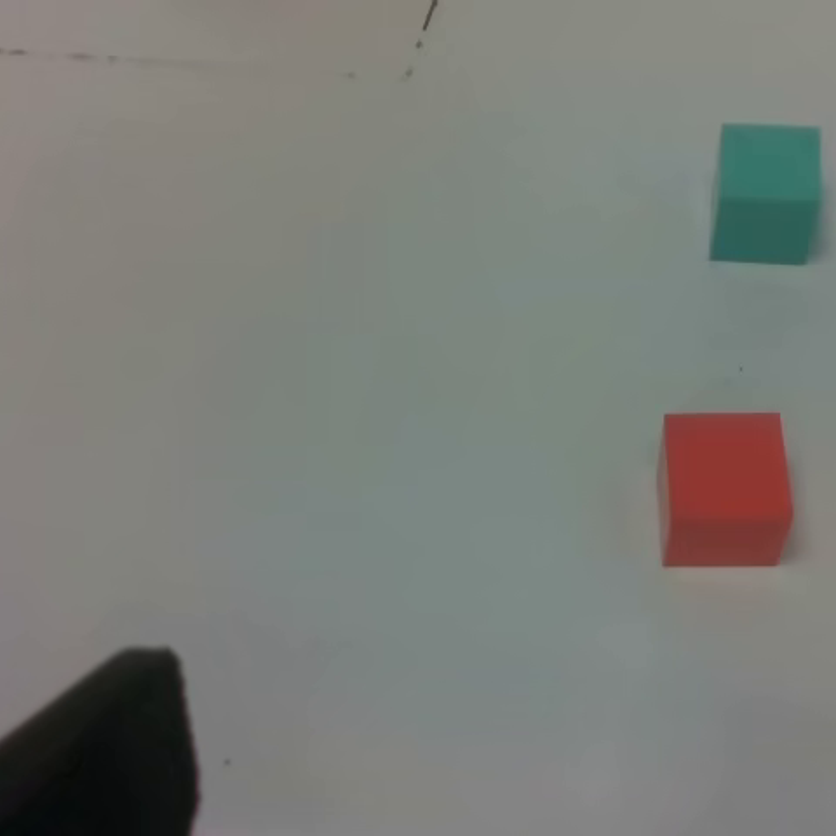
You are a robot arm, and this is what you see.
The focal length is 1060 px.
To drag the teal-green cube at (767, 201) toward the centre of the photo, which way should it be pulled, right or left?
left

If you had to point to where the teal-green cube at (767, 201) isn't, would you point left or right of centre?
left

